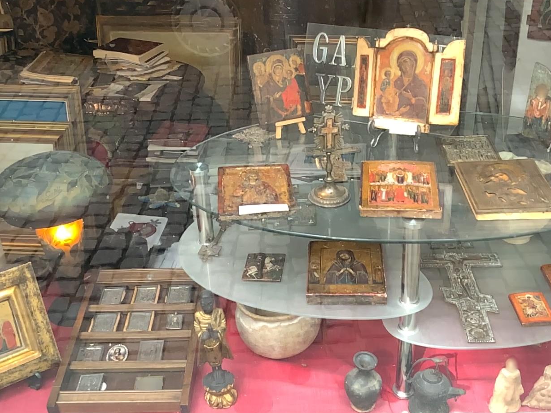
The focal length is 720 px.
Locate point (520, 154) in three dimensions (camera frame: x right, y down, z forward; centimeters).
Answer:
(40, -9, 116)

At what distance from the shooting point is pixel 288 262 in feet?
4.63

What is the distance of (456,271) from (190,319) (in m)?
0.58

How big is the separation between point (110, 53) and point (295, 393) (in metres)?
0.76

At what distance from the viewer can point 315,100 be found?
1.03m

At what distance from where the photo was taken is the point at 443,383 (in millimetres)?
1392

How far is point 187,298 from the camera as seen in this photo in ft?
5.35

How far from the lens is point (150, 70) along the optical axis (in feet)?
3.24

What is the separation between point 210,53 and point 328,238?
0.41 meters

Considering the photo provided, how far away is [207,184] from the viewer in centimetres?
138

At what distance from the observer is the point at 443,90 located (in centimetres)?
103

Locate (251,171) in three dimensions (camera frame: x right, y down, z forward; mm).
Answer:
(-44, -65, 1320)

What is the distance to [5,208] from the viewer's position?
148 centimetres

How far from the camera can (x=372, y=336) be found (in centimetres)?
155

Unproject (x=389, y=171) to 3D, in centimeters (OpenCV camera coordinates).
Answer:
(20, -6, 128)

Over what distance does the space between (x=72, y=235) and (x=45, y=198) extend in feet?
0.30
